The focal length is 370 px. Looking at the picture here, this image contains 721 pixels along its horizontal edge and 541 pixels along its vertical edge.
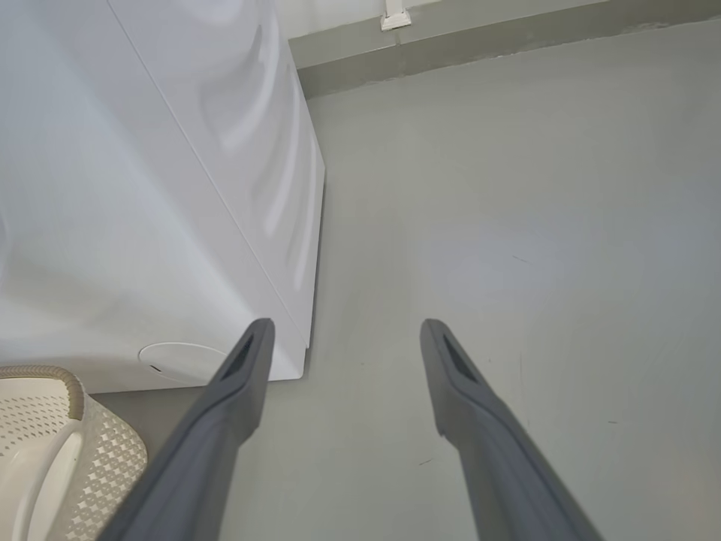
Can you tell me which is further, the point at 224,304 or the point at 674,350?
the point at 674,350

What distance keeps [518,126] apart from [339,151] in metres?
0.299

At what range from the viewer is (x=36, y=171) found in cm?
17.9

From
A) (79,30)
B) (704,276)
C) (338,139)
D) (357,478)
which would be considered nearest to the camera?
(79,30)

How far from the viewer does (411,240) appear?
1.649 ft

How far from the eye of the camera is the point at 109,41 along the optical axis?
16.5 centimetres

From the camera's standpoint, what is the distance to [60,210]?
200 millimetres

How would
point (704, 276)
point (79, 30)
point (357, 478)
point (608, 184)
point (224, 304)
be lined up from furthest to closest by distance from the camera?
point (608, 184) > point (704, 276) > point (357, 478) > point (224, 304) > point (79, 30)

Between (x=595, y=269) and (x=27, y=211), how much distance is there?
0.506 m

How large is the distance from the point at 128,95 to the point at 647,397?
44.9 cm

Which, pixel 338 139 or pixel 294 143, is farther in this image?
pixel 338 139

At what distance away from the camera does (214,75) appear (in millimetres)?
262

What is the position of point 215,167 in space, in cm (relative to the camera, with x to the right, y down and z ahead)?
(-10.2, -7.3, 25.5)

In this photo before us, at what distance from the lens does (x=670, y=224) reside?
1.424 ft

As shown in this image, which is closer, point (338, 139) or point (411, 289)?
point (411, 289)

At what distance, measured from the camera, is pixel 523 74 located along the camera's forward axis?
0.690 m

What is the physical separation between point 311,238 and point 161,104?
29.0 centimetres

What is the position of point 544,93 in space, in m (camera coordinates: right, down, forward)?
(0.312, -0.301, 0.640)

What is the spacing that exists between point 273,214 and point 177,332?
0.138 m

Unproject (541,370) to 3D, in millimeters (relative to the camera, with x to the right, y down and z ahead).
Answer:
(175, 97, 367)

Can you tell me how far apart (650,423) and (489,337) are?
0.483 feet

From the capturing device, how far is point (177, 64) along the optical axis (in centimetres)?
21.8

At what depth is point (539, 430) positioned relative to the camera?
1.102 feet
